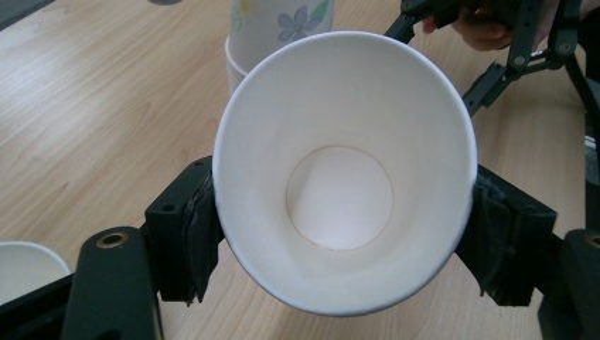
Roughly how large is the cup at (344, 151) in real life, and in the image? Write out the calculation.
Physical size ≈ 7.7 cm
Endpoints: (344, 31), (344, 315)
Size in pixels = 315 − 31 = 284 px
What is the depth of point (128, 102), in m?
0.287
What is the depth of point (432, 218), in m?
0.090
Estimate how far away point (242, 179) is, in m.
0.097
